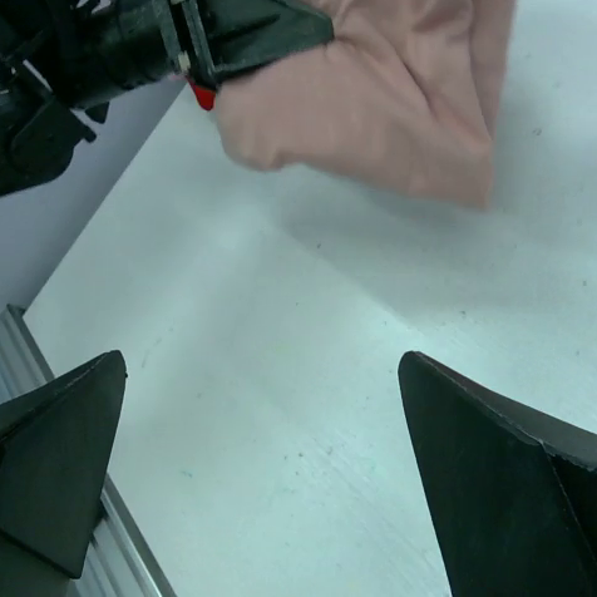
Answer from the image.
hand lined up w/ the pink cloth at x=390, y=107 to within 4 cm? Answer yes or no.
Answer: no
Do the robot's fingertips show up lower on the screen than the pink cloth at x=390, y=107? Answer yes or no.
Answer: yes
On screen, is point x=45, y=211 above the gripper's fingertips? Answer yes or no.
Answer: yes
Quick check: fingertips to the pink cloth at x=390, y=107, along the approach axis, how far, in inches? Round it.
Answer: 8 in
